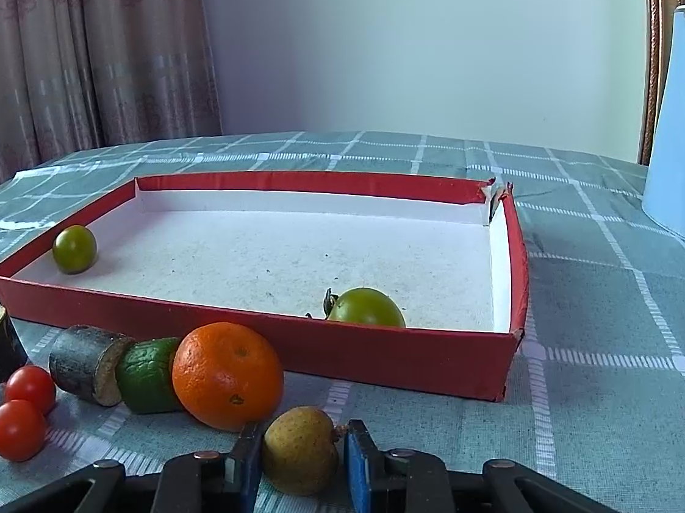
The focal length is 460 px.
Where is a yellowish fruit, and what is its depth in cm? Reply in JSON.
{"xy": [300, 456], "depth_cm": 12.7}
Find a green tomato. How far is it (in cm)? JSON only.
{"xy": [365, 307], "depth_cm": 19.2}
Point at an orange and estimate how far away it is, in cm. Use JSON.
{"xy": [228, 375], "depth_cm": 16.6}
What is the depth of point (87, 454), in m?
0.17
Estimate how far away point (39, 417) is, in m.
0.18
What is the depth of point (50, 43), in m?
0.79
